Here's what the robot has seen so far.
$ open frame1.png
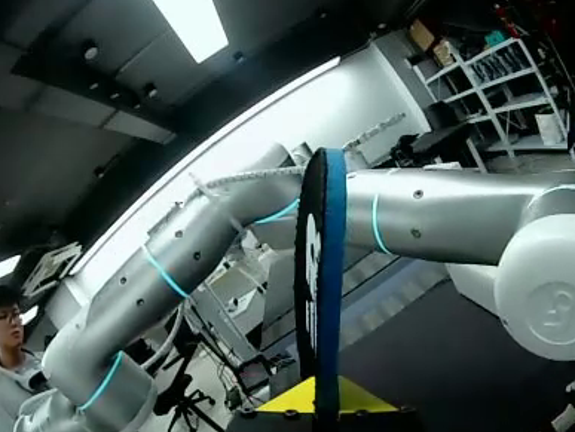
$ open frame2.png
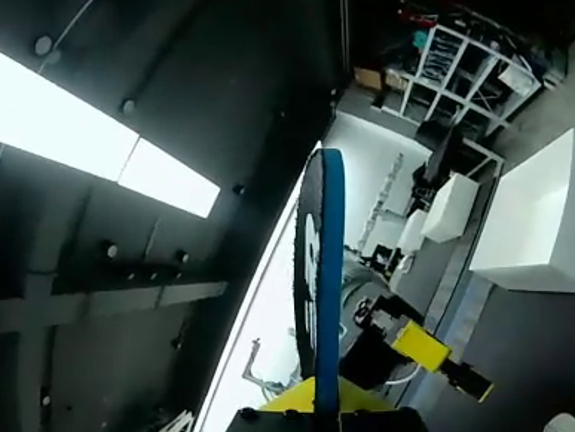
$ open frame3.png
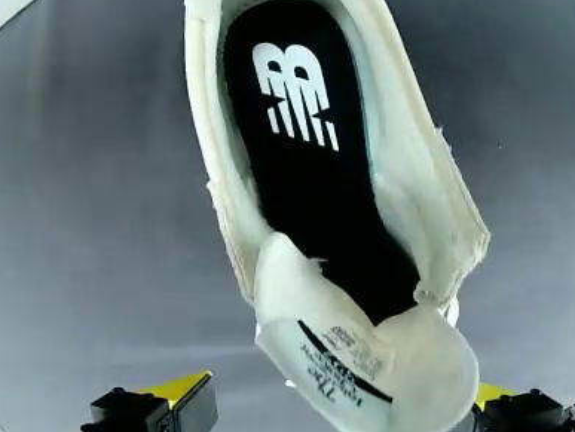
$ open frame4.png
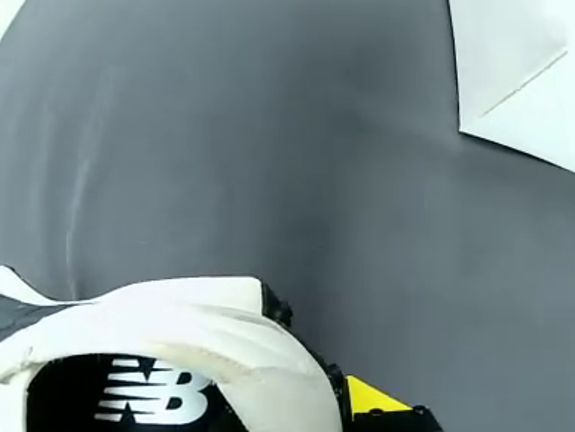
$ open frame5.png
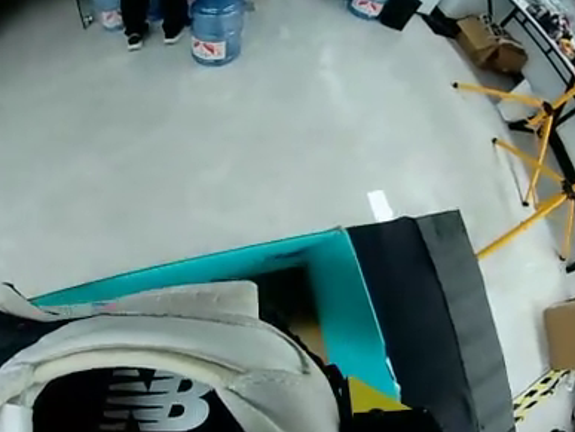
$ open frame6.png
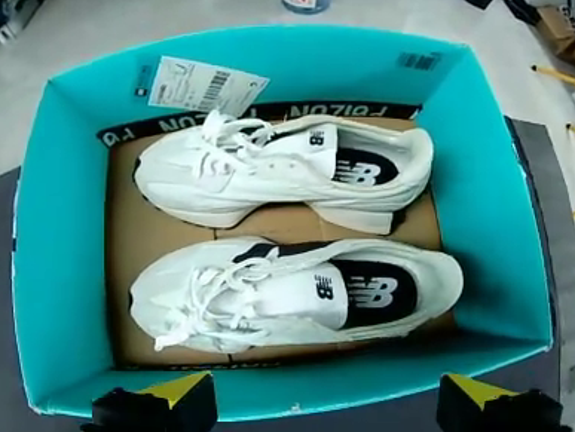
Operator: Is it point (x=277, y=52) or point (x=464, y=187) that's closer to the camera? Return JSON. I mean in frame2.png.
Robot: {"result": "point (x=464, y=187)"}
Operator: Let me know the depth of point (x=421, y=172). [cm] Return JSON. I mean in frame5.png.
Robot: {"result_cm": 148}
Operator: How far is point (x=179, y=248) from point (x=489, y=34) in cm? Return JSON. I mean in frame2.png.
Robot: {"result_cm": 453}
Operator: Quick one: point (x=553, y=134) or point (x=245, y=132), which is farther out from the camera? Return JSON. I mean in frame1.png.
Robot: {"result": "point (x=245, y=132)"}
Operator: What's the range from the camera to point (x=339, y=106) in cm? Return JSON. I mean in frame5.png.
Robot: {"result_cm": 154}
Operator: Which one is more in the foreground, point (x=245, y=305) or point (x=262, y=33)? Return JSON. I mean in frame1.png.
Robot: {"result": "point (x=245, y=305)"}
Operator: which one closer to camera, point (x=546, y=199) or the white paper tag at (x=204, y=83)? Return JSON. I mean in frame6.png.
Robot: {"result": "white paper tag at (x=204, y=83)"}
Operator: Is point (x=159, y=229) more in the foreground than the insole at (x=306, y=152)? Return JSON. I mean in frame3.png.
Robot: {"result": false}
